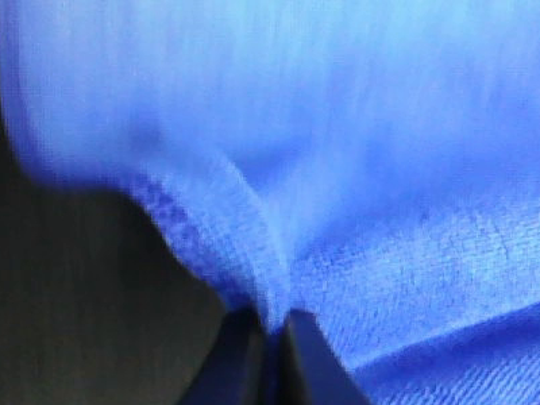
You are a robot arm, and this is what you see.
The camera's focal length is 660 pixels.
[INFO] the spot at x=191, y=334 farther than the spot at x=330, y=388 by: 9.6 centimeters.
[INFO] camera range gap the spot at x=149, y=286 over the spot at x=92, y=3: 2.9 centimeters.
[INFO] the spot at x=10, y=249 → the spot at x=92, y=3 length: 6.0 centimeters.
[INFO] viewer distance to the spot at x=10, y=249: 15.7 centimeters.
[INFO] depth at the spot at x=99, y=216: 16.7 centimeters.
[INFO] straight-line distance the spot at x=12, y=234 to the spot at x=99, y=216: 2.1 centimeters.
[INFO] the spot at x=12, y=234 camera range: 15.7 centimeters.
